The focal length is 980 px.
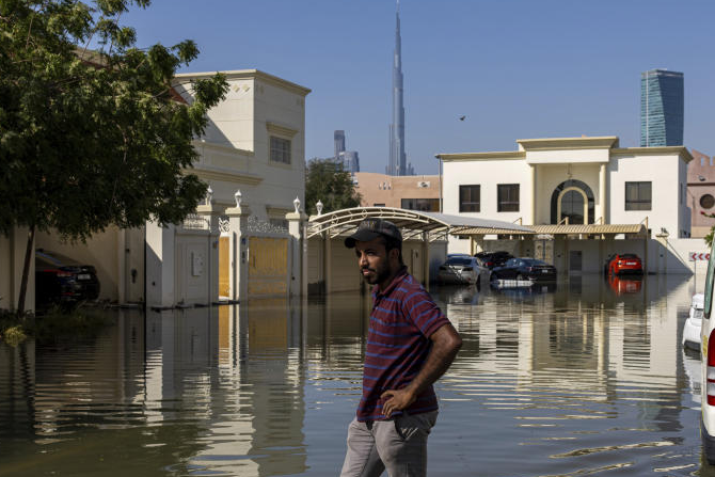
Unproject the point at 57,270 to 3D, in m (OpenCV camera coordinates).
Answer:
(-7.53, 0.81, 24.88)

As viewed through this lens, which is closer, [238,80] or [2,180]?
[2,180]

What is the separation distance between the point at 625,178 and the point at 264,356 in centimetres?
5967

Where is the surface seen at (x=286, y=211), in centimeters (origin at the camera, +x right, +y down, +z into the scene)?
(-293, -110, 4086)

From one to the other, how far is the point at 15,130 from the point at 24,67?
67.5 inches

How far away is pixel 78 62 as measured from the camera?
16.3 meters

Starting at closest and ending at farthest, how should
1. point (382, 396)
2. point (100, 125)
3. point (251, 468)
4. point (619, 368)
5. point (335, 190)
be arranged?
point (382, 396), point (251, 468), point (619, 368), point (100, 125), point (335, 190)

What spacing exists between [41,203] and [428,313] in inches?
555

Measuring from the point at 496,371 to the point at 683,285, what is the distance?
3845 cm

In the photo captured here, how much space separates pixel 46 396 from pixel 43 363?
3.26 metres

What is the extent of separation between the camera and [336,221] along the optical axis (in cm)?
3649

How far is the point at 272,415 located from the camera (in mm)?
9680

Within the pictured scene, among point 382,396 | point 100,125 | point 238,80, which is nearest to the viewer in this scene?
point 382,396

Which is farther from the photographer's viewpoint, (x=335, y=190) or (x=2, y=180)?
(x=335, y=190)

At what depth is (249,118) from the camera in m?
38.6

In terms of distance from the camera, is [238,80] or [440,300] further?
[238,80]

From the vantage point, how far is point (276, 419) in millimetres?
9428

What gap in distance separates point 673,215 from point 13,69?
5927 cm

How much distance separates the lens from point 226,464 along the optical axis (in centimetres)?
744

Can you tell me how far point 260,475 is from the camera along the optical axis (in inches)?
280

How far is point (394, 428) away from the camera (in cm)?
472

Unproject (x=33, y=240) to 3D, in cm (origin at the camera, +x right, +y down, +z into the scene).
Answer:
(-675, 5, 2073)

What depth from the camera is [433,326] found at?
183 inches
